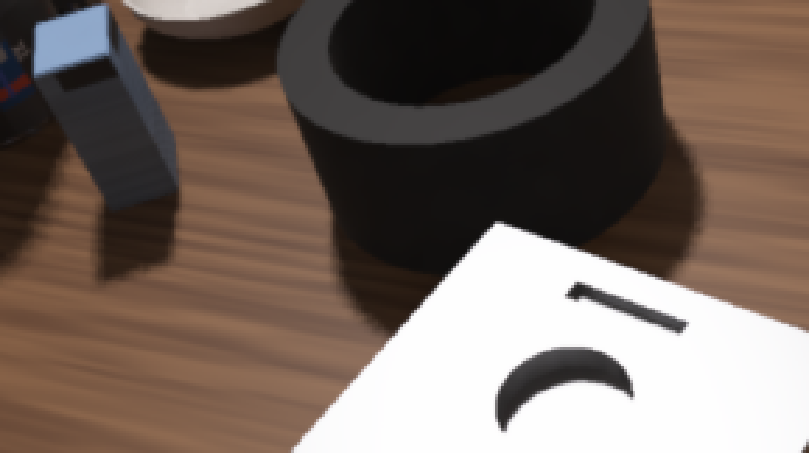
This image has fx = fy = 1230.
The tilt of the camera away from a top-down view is 49°.
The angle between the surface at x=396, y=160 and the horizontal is 90°.
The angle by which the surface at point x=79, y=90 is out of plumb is 0°.
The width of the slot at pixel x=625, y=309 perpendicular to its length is 0.6 centimetres.
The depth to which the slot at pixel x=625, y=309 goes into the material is 0.4 centimetres.
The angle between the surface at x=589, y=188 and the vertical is 0°.
